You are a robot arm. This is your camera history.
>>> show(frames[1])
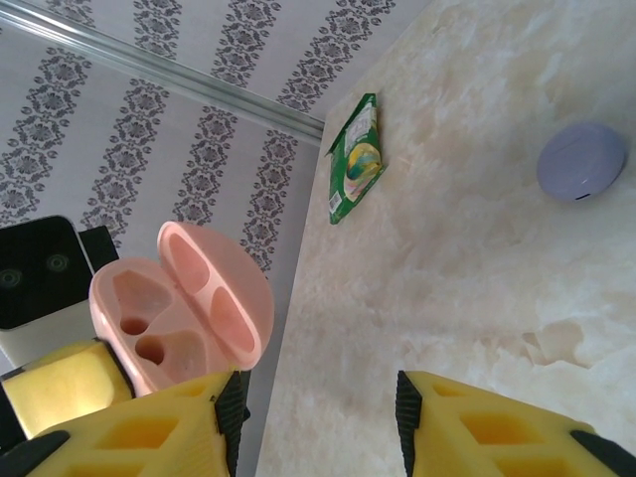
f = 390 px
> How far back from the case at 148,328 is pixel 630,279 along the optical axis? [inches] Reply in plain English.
Around 3.9 inches deeper.
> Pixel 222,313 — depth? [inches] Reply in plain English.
That's 4.3 inches.
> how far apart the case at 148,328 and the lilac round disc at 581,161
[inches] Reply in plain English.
Approximately 9.7 inches.
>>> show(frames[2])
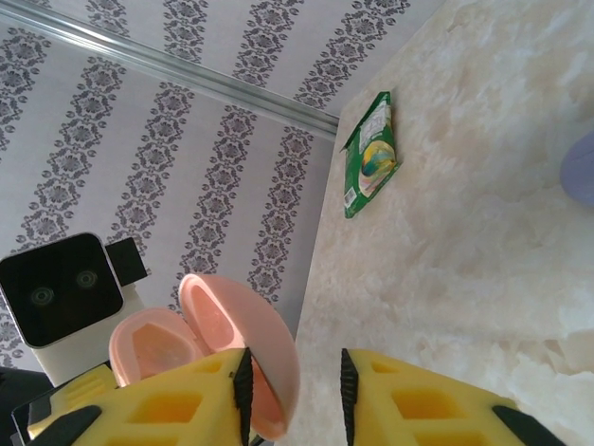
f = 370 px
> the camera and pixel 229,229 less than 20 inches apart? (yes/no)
No
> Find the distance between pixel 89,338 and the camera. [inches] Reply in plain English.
It's 6.5 inches away.
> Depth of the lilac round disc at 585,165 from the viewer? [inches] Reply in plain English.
Looks like 8.9 inches.
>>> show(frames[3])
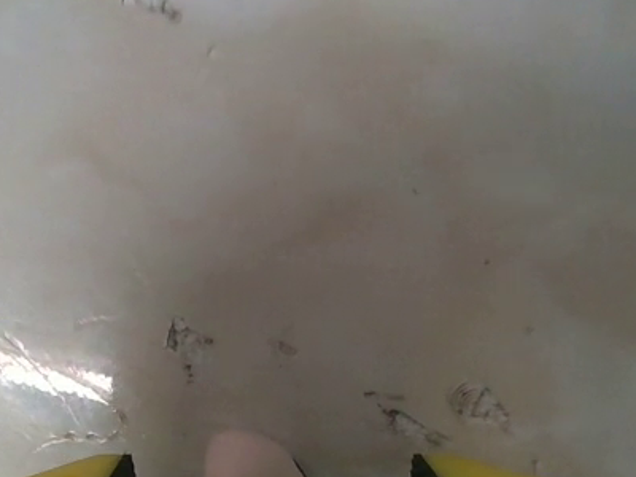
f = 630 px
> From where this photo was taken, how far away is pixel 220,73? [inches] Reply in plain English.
Depth: 3.7 inches.
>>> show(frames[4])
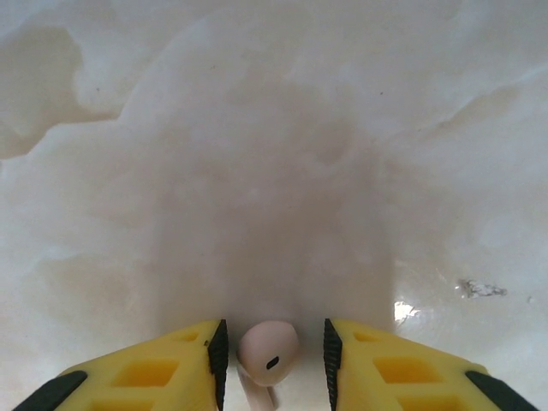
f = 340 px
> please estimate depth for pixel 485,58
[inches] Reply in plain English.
Roughly 3.1 inches.
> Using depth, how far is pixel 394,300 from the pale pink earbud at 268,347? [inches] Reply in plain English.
1.4 inches
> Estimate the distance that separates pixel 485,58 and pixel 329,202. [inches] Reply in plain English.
My estimate is 2.0 inches.
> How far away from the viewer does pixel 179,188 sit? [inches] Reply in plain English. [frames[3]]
Depth: 3.8 inches.
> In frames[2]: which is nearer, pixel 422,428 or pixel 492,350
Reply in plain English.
Pixel 422,428 is the nearer one.
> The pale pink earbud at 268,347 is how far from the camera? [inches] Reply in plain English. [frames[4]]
The depth is 3.4 inches.
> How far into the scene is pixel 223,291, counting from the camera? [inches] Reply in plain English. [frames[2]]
Roughly 4.0 inches from the viewpoint.
